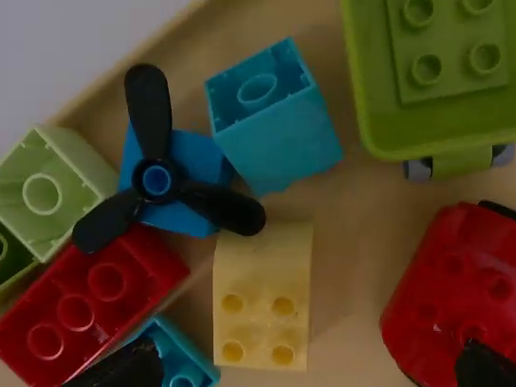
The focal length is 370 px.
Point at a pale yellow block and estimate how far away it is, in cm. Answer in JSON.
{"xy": [262, 297], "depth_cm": 11.9}
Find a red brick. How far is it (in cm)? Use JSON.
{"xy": [82, 311], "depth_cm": 12.5}
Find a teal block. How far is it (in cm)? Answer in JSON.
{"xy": [276, 121], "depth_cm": 10.4}
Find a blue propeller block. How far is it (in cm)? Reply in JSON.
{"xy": [156, 179], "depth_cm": 11.1}
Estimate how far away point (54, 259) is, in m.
0.124
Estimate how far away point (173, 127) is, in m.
0.135
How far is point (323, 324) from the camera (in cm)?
14.3
